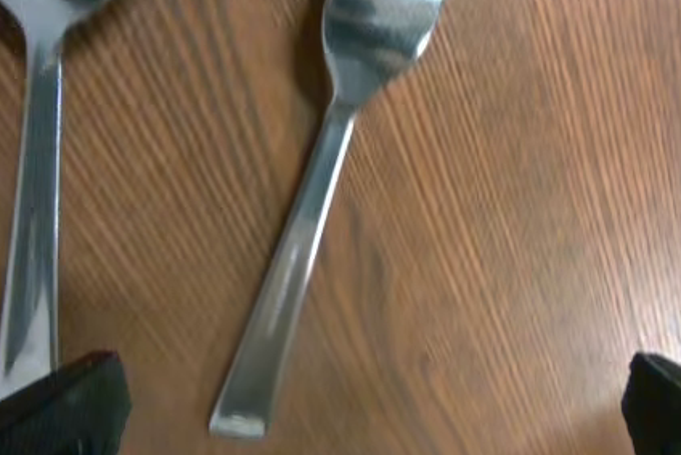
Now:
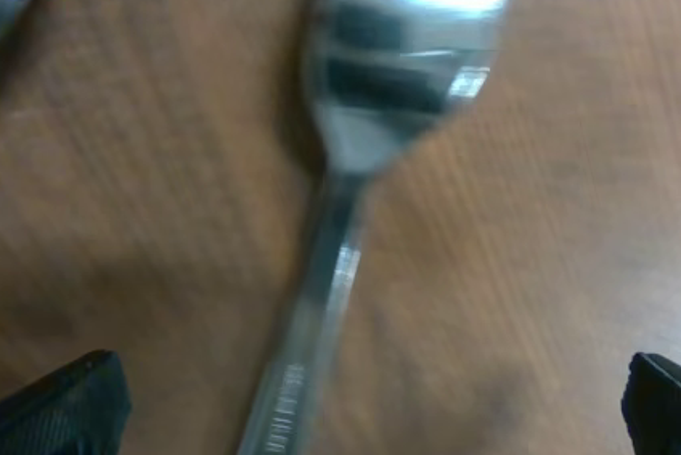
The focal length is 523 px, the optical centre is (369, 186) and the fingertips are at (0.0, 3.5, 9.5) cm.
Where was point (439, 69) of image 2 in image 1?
[406, 33]
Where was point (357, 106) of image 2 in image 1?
[351, 54]
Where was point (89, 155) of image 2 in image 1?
[159, 81]
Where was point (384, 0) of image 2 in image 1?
out of view
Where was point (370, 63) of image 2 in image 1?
[361, 25]
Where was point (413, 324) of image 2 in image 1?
[383, 224]
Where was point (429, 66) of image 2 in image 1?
[400, 31]
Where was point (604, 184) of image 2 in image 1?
[525, 122]
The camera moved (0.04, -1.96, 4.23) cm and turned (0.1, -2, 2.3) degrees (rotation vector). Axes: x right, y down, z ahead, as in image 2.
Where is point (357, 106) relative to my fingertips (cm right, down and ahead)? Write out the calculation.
Same point in image 1: (351, 54)
Lens distortion: small
Corrected for the turn = (351, 54) rotated by (-0.1, 2, -2.3) degrees = (364, 56)
Parallax in y = 56 - 106 = -50 px
Pixels from centre = 56 - 186 = -130 px
Depth = (focal length * move down - pixels from centre * move ahead) / parallax = (523 * (-1.96) - (-130) * 4.23) / (-50) = (-1025.08 - (-549.9)) / (-50) = -475.18 / (-50) = 9.5 cm
Right of the camera = (x - centre x) * depth / focal length = (357 - 369) * 9.5 / 523 = -0.2 cm
Down from the camera = (y - centre y) * depth / focal length = (106 - 186) * 9.5 / 523 = -1.5 cm
From the fingertips = (right, down, depth) - fingertips = (-0.2, -1.5, 9.5) - (0.0, 3.5, 9.5) = (-0.2, -5.0, 0.0) cm
Between the fingers? no
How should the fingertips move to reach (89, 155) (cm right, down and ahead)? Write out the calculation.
Same point in image 1: (159, 81)
Lens distortion: small
Corrected for the turn = (159, 81) rotated by (-0.1, 2, -2.3) degrees = (176, 91)
Parallax in x = 176 - 89 = 87 px
Pixels from centre = 176 - 369 = -193 px
Depth = (focal length * move right - pixels from centre * move ahead) / parallax = (523 * 0.04 - (-193) * 4.23) / 87 = (20.92 - (-816.39)) / 87 = 837.31 / 87 = 9.6 cm
Right of the camera = (x - centre x) * depth / focal length = (89 - 369) * 9.6 / 523 = -5.1 cm
Down from the camera = (y - centre y) * depth / focal length = (155 - 186) * 9.6 / 523 = -0.6 cm
From the fingertips = (right, down, depth) - fingertips = (-5.1, -0.6, 9.6) - (0.0, 3.5, 9.5) = (-5.1, -4.1, 0.1) cm
Between the fingers? no
